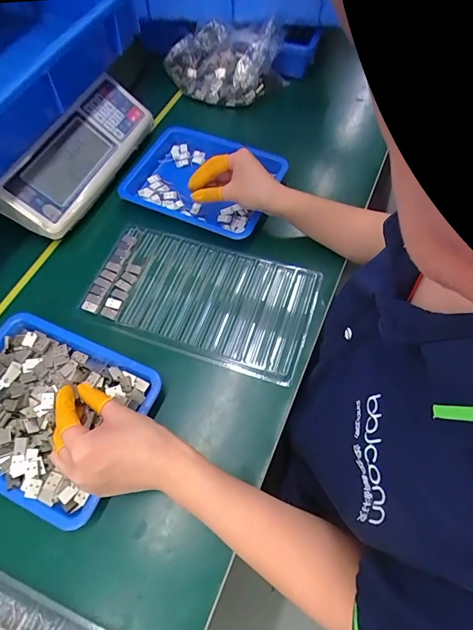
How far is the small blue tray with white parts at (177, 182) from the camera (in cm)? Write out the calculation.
Opposite edges: (130, 171), (260, 218)
True size: about 21.3 cm
Apparent size = sqrt((260 - 130)^2 + (218 - 171)^2) = 138 px
Focal length: about 370 px
Depth = focal length * true size / apparent size = 370 * 21.3 / 138 = 57.1 cm
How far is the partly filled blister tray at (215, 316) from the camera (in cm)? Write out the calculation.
Opposite edges: (98, 271), (308, 335)
True size: about 28.9 cm
Apparent size = sqrt((308 - 98)^2 + (335 - 271)^2) = 220 px
Depth = focal length * true size / apparent size = 370 * 28.9 / 220 = 48.6 cm
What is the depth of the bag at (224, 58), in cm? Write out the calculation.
Opposite edges: (163, 61), (274, 60)
True size: about 18.9 cm
Apparent size = sqrt((274 - 163)^2 + (61 - 60)^2) = 111 px
Depth = focal length * true size / apparent size = 370 * 18.9 / 111 = 63.0 cm
